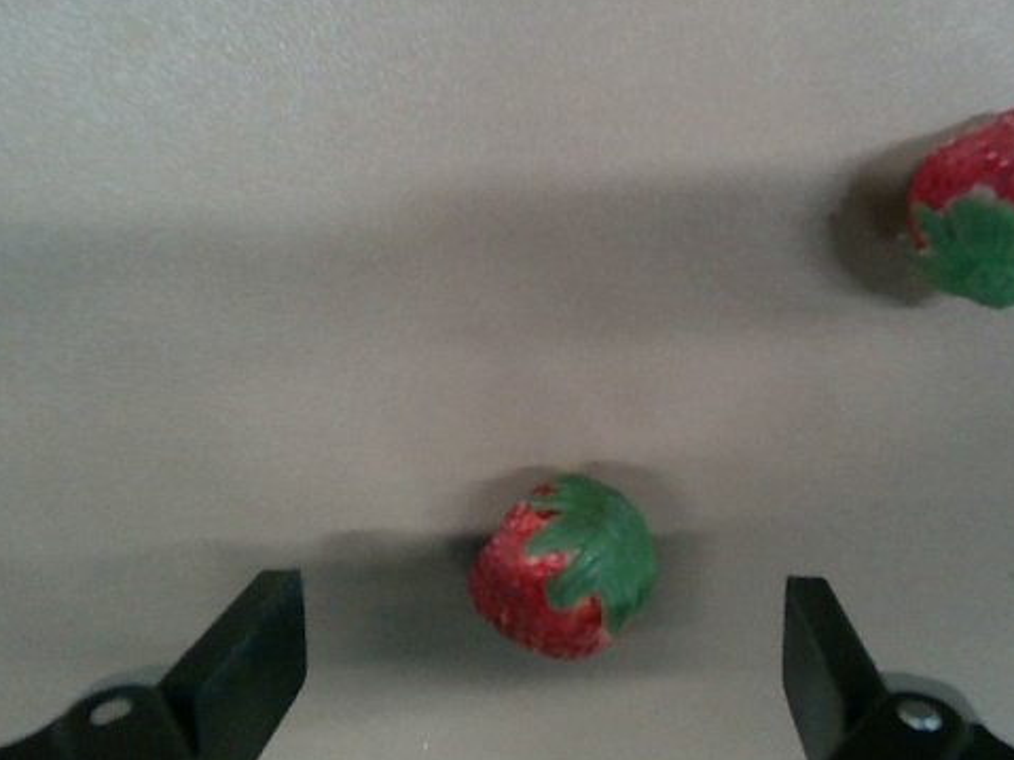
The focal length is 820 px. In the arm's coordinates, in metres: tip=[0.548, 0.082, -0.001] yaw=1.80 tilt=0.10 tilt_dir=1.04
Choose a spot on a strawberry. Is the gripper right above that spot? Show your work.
Strawberry: pixel (566, 568)
Spot straight below the gripper: (552, 593)
Offset right in the picture ≈ 0.003 m
Offset up in the picture ≈ 0.016 m
Picture right, in the arm's axes = (cos(yaw), sin(yaw)) = (cos(1.80), sin(1.80)) = (-0.227, 0.974)
Picture up, in the arm's axes = (-sin(yaw), cos(yaw)) = (-0.974, -0.227)
Move = offset right × picture right + offset up × picture up = 0.003 × (-0.227, 0.974) + 0.016 × (-0.974, -0.227) = (-0.016, -0.001) m
Goal = tip + move = (0.548, 0.082) + (-0.016, -0.001) = (0.532, 0.081) m
Distance to move = √((-0.016)² + (-0.001)²) = 0.016 m
Lined up (within 0.02 m)? 0.016 < 0.02, so yes
